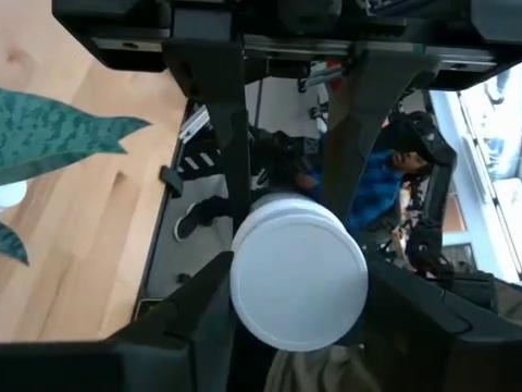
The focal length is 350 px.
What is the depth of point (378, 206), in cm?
184.1
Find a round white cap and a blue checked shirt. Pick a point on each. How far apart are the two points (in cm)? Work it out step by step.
Round white cap: pixel (299, 271), depth ≈ 9.1 cm
Blue checked shirt: pixel (381, 179), depth ≈ 191.1 cm
Gap across the image ≈ 67.4 cm
Depth gap = 191.1 − 9.1 = 182.0 cm
Straight-line distance = √(gap across the image² + depth gap²) = √(67.4² + 182.0²) = 194.1 cm
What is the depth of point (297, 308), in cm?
9.1
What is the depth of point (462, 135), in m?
4.136
